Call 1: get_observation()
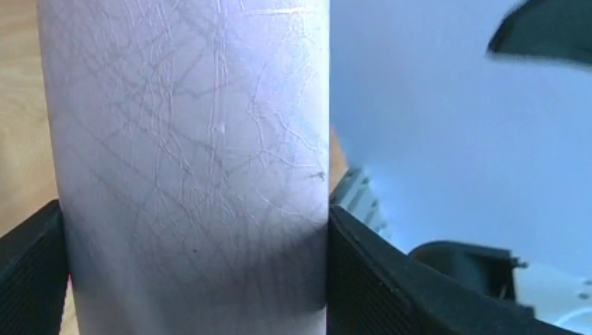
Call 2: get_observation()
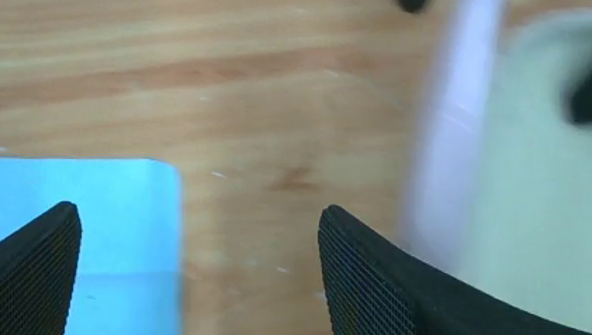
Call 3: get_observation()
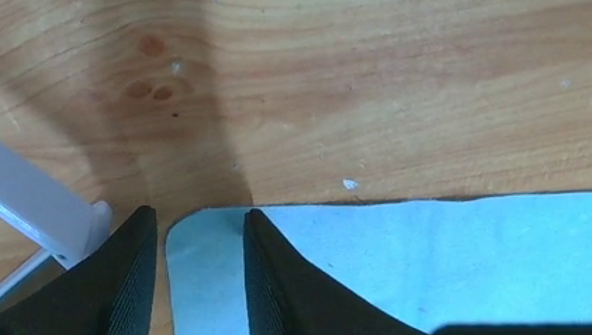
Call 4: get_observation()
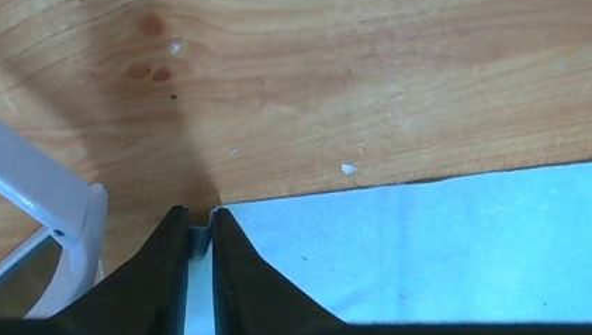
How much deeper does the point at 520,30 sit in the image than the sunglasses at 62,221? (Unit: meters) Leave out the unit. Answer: 0.035
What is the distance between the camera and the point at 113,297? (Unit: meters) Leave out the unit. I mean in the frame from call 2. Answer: 0.266
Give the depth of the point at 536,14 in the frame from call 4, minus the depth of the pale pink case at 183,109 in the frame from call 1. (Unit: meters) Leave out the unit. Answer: 0.029
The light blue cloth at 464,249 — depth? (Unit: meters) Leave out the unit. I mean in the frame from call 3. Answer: 0.166
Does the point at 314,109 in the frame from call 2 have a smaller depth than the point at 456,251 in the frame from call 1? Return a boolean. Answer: True
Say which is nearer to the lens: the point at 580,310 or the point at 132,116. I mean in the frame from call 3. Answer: point at 132,116
